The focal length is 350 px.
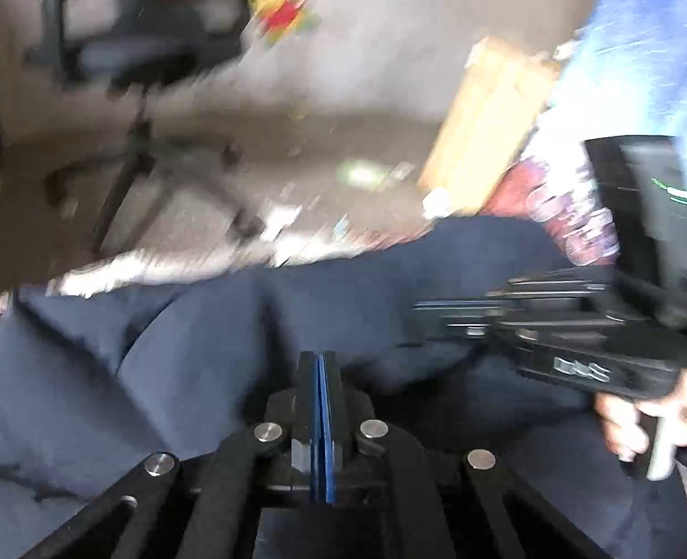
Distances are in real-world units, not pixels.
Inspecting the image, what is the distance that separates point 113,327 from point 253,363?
0.068m

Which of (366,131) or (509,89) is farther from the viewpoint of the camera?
(366,131)

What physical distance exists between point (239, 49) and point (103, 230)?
539 mm

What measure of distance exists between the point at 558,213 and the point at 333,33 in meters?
1.354

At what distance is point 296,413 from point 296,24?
5.699ft

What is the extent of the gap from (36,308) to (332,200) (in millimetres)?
1090

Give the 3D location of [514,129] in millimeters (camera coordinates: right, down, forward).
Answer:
(617, -520, 1034)

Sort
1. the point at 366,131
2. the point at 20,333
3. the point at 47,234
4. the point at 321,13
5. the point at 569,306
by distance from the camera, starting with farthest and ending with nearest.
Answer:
the point at 366,131 > the point at 321,13 > the point at 47,234 > the point at 569,306 > the point at 20,333

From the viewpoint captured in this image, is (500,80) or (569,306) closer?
(569,306)

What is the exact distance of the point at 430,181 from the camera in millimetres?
1412

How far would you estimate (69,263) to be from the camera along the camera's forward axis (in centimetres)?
68.3

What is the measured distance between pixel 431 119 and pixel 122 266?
2.403 m

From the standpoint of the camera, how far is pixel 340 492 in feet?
0.207

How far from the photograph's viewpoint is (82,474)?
9.7 centimetres

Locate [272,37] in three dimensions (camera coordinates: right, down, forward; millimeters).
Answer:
(-305, -1118, 1292)

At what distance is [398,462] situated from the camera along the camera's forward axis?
0.065 m

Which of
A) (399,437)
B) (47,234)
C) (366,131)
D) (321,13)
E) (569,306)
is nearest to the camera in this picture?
(399,437)

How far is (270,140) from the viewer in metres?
1.348

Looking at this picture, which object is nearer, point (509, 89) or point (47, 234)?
point (47, 234)

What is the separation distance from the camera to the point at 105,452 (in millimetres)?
107

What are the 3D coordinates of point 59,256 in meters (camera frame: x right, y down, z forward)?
(-0.745, -0.058, 0.683)

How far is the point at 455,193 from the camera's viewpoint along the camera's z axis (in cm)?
132.3

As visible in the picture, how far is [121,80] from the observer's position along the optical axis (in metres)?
0.475
